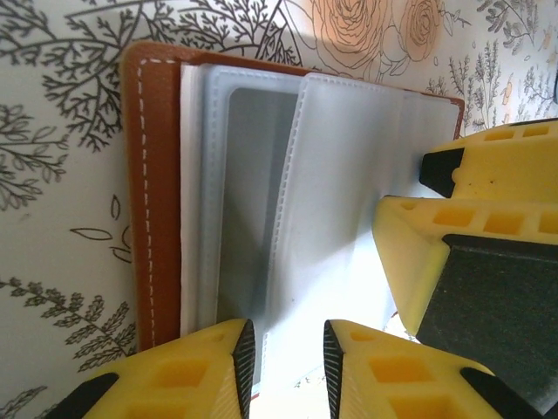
The direct distance between the grey rectangle seen at column 253, row 192 and the spot at column 398, row 59 works out to 8.2 cm.
The distance between the camera and the spot at column 62, row 329 comes out to 7.0 cm.
From the viewpoint of this photo, the grey rectangle seen at column 253, row 192 is 8.3 cm away.
Looking at the spot at column 439, row 331 and the spot at column 544, row 84, what sits nearer the lens is the spot at column 439, row 331.
The straight-line distance between the spot at column 287, row 133 and the spot at column 193, row 319 is 5.1 cm.
The real-world distance between the spot at column 62, row 329 and the spot at column 401, row 245 is approximately 8.7 cm.
The spot at column 193, row 319 has a depth from the camera of 8.3 cm.
